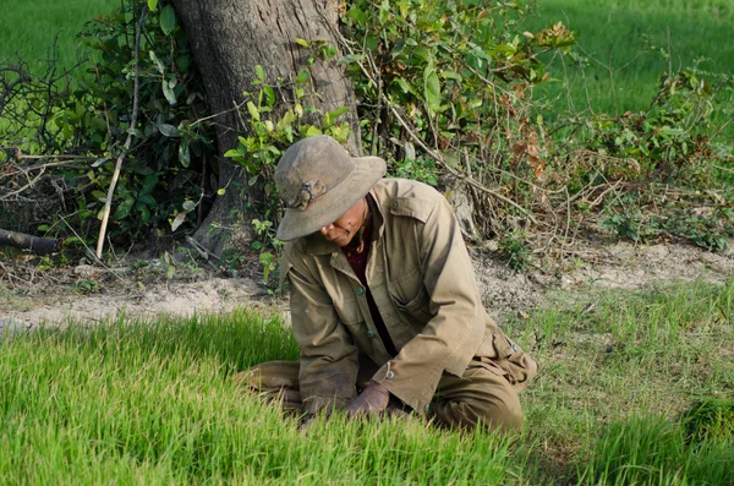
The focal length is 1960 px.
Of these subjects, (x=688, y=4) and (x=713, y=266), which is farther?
(x=688, y=4)

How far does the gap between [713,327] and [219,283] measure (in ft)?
8.11

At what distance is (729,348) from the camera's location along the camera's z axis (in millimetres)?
8812

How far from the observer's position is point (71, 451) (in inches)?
220

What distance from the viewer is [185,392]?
21.3ft

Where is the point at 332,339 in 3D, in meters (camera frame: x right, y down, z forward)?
(-0.13, 0.36, 7.32)

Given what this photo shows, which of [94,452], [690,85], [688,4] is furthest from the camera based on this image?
[688,4]

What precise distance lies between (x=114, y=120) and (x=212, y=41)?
103cm

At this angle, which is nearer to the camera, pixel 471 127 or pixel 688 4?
pixel 471 127

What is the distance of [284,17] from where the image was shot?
32.7 ft

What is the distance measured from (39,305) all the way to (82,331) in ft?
4.97

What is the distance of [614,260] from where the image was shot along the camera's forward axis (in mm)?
10648

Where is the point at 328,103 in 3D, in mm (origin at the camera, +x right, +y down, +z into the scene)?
(-200, -725, 10203)

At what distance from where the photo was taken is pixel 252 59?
9.99m

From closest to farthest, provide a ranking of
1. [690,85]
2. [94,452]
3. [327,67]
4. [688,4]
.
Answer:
[94,452] → [327,67] → [690,85] → [688,4]

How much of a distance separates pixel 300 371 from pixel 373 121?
3.59 m

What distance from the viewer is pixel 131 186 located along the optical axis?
1098 centimetres

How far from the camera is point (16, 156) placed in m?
10.9

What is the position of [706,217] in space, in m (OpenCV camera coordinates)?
(1.97, -0.15, 11.38)

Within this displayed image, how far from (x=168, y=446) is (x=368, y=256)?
56.2 inches

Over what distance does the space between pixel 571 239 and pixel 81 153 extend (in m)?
2.81

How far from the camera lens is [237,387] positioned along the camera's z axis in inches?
275

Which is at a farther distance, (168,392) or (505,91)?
(505,91)
